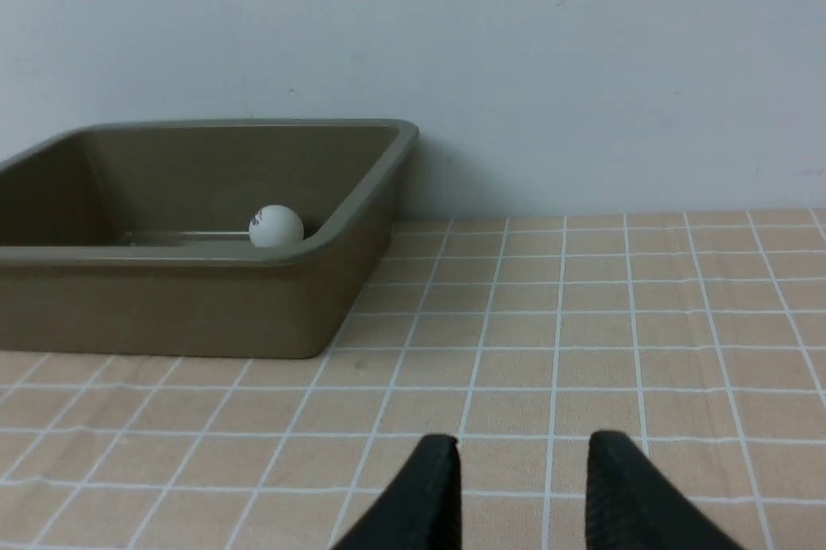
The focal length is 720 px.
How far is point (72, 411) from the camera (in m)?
0.425
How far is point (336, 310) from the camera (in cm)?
46.2
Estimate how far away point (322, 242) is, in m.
0.384
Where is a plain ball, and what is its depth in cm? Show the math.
Location: (277, 225)
Endpoints: (248, 226), (302, 226)
Span in pixels = 302 - 248 = 54 px
True span ≈ 3.9 cm
Depth = focal length × true span / span in pixels = 720 × 3.9 / 54 = 52.0 cm
